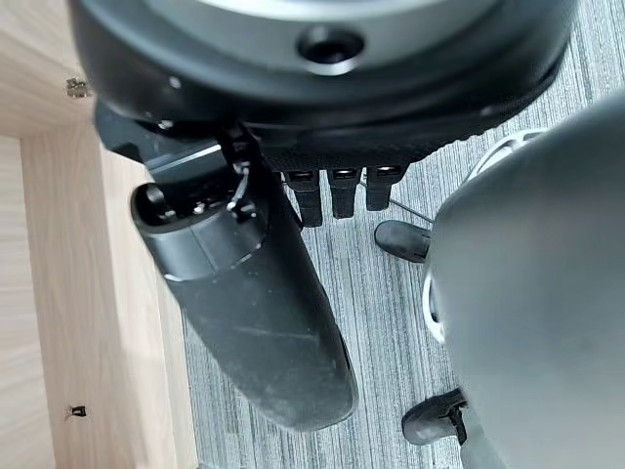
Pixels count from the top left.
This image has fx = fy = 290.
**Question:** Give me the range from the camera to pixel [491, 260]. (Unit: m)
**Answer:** 0.108m.

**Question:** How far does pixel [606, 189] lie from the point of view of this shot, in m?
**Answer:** 0.077m.

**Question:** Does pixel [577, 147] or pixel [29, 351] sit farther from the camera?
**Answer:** Pixel [29, 351].

